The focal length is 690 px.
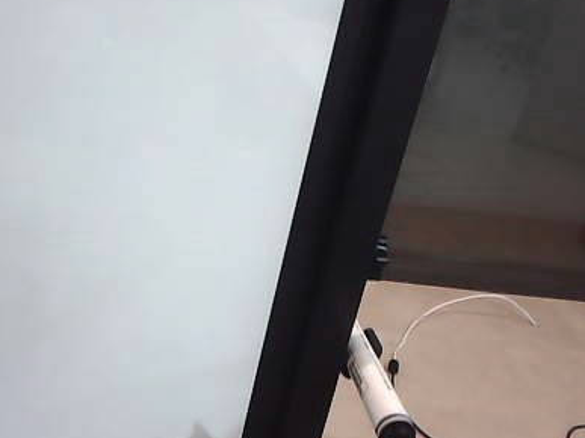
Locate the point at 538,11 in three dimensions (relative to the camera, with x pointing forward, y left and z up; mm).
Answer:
(1955, -682, 578)

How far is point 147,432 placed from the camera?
13.32 inches

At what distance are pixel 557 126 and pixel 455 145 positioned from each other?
1.017ft

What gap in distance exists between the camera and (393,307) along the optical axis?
2.12m

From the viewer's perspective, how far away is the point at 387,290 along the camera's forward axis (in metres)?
2.20

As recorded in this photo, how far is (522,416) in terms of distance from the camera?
5.734 feet

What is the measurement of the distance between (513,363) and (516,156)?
0.62 metres

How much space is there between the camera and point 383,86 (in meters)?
0.27

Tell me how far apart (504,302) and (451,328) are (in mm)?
326

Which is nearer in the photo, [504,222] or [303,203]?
[303,203]

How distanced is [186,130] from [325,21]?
0.07 m

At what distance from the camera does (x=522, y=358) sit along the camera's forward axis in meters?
2.01

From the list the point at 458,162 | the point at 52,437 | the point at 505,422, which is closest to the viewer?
the point at 52,437

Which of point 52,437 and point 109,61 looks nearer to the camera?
point 109,61

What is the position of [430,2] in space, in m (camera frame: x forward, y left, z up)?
(0.255, -0.050, 0.080)

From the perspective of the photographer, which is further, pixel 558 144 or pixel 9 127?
pixel 558 144

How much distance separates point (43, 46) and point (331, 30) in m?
0.11

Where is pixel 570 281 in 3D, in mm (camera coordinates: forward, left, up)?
(2387, -929, -209)

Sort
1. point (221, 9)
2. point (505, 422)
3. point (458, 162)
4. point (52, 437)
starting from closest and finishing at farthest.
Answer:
point (221, 9) < point (52, 437) < point (505, 422) < point (458, 162)

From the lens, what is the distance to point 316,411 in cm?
33.4

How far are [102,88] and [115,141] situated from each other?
2.2cm

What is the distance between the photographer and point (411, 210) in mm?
2182

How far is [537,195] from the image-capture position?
2226 millimetres
